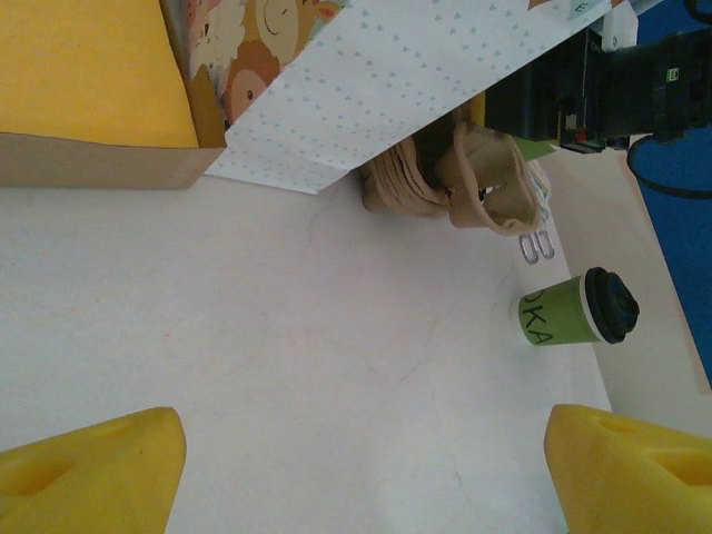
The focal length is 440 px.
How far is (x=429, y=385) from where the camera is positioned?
41.5 cm

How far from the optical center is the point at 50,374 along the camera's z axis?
0.220 m

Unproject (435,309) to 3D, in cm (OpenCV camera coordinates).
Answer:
(8.2, 4.5, 45.5)

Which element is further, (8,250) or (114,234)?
(114,234)

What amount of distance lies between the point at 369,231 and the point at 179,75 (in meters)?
0.206

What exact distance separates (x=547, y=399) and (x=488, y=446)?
6.20 inches

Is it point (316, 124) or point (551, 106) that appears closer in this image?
point (316, 124)

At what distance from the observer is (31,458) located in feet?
0.233

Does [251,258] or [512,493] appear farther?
[512,493]

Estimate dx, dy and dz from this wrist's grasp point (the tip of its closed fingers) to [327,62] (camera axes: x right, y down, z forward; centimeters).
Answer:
(-1.7, -14.1, 13.3)

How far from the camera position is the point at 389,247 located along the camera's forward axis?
17.04 inches

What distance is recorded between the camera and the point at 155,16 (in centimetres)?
29.9

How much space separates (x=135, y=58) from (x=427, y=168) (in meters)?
0.239

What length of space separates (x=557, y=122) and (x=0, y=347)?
0.351 metres

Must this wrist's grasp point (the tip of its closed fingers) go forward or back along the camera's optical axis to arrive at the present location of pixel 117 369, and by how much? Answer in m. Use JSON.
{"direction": "forward", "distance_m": 0.148}

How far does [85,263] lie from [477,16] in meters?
0.245

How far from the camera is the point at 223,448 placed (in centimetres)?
26.7

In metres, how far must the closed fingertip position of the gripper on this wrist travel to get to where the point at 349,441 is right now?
0.259

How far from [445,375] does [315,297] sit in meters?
0.170

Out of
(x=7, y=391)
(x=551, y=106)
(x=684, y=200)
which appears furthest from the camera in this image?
(x=684, y=200)

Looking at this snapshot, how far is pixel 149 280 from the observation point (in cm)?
26.7

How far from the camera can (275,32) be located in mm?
227

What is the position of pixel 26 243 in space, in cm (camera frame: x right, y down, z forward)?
(-17.5, -1.2, 22.9)

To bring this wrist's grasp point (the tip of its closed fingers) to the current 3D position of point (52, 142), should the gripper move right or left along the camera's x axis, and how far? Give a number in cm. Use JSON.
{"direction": "left", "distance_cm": 14.2}

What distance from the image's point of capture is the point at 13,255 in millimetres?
224

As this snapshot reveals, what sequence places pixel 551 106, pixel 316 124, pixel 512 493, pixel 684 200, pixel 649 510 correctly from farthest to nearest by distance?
1. pixel 684 200
2. pixel 512 493
3. pixel 551 106
4. pixel 316 124
5. pixel 649 510

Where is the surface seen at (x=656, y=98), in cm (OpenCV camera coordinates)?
(17.8, -9.9, 25.6)
